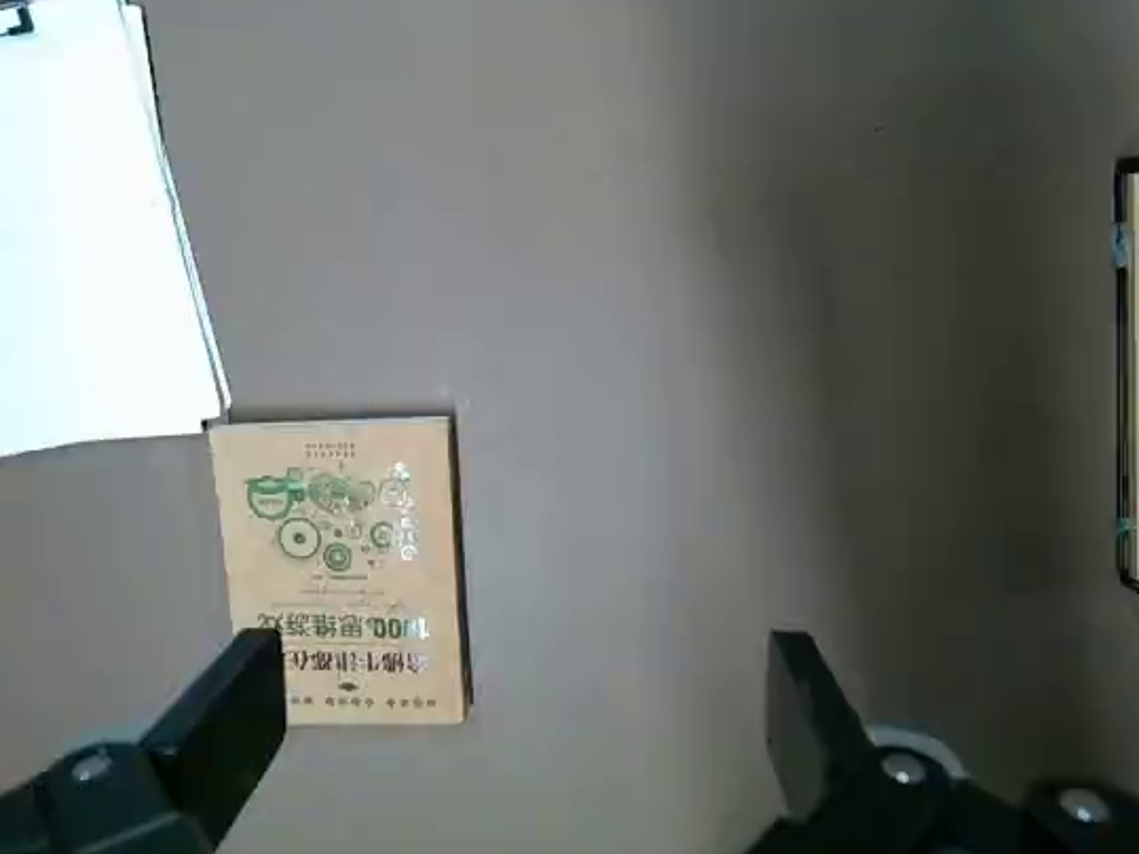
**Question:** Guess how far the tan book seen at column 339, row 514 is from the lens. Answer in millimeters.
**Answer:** 590 millimeters.

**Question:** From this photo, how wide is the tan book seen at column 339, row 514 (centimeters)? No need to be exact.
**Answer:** 17 centimeters.

